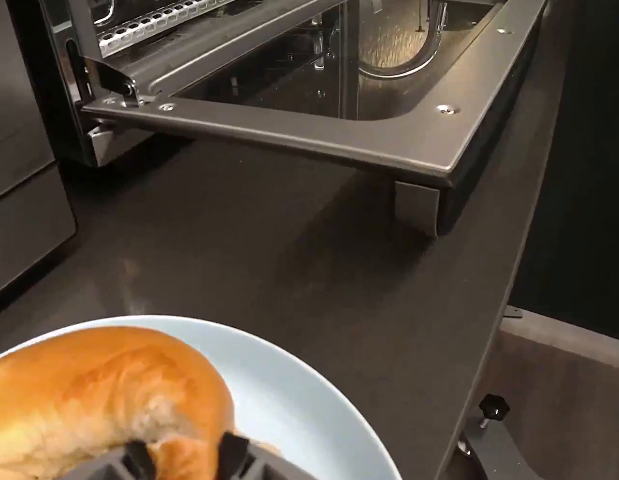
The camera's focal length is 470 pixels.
(1) I'd like the distance from the camera to the pale blue plate at column 316, row 409. Use centimeters.
Solution: 15.8
(2) Identify whichever of the spot at pixel column 576, row 214 and the spot at pixel column 532, row 161 lies farther from the camera.
Solution: spot at pixel column 576, row 214
(3) What is the distance between the camera and the spot at pixel column 525, row 281 (centimeters)?
Solution: 134.9
(4) Which is closest to the camera between the spot at pixel column 506, row 353 and the spot at pixel column 90, row 260?
Solution: spot at pixel column 90, row 260
(5) Distance between the pale blue plate at column 316, row 409 and the spot at pixel column 47, row 162 please
Use centimeters.
Solution: 16.4
